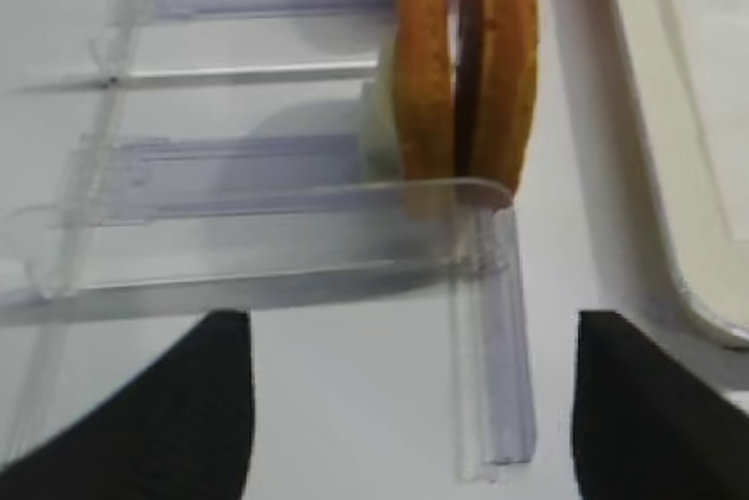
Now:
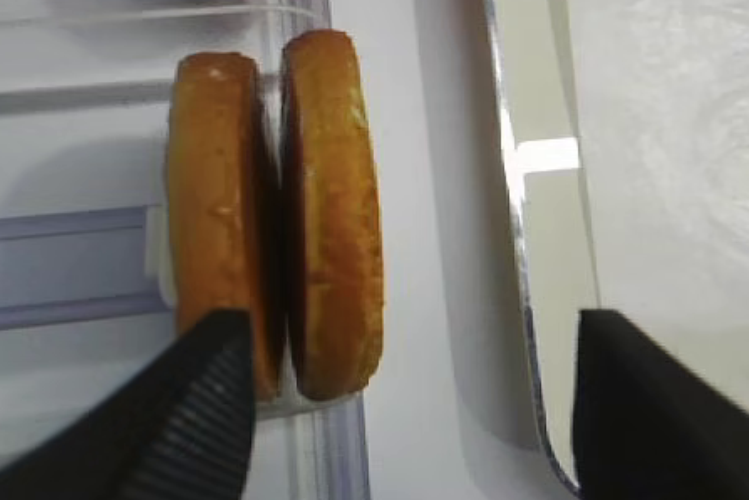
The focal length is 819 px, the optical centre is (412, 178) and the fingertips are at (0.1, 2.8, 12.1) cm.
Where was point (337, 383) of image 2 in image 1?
[503, 134]
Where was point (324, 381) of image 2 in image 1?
[492, 127]
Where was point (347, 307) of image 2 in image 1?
[513, 49]
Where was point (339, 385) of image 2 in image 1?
[504, 137]
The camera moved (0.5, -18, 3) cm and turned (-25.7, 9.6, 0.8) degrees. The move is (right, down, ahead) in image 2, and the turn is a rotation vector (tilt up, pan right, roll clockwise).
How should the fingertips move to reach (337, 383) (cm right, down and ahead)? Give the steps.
Same point in image 1: (503, 134)
Lens distortion: small
With the camera's turn undone = (503, 134) rotated by (25.7, -9.6, -0.8) degrees = (362, -272)
Shift in y = -272 - 383 = -655 px
Pixels from centre = -272 - 178 = -450 px
Depth = (focal length × move down - pixels from centre × move ahead) / shift = (819 × (-18) - (-450) × 3) / (-655) = (-14742 - (-1350)) / (-655) = -13392 / (-655) = 20.4 cm
Right of the camera = (x - centre x) × depth / focal length = (337 - 412) × 20.4 / 819 = -1.9 cm
Down from the camera = (y - centre y) × depth / focal length = (383 - 178) × 20.4 / 819 = 5.1 cm
From the fingertips = (right, down, depth) - fingertips = (-1.9, 5.1, 20.4) - (0.1, 2.8, 12.1) = (-2.0, 2.3, 8.3) cm
Between the fingers? no
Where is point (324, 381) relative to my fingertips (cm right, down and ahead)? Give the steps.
Same point in image 1: (492, 127)
Lens distortion: small
With the camera's turn undone = (492, 127) rotated by (25.7, -9.6, -0.8) degrees = (350, -281)
Shift in y = -281 - 381 = -662 px
Pixels from centre = -281 - 178 = -459 px
Depth = (focal length × move down - pixels from centre × move ahead) / shift = (819 × (-18) - (-459) × 3) / (-662) = (-14742 - (-1377)) / (-662) = -13365 / (-662) = 20.2 cm
Right of the camera = (x - centre x) × depth / focal length = (324 - 412) × 20.2 / 819 = -2.2 cm
Down from the camera = (y - centre y) × depth / focal length = (381 - 178) × 20.2 / 819 = 5.0 cm
From the fingertips = (right, down, depth) - fingertips = (-2.2, 5.0, 20.2) - (0.1, 2.8, 12.1) = (-2.3, 2.2, 8.1) cm
Between the fingers? no
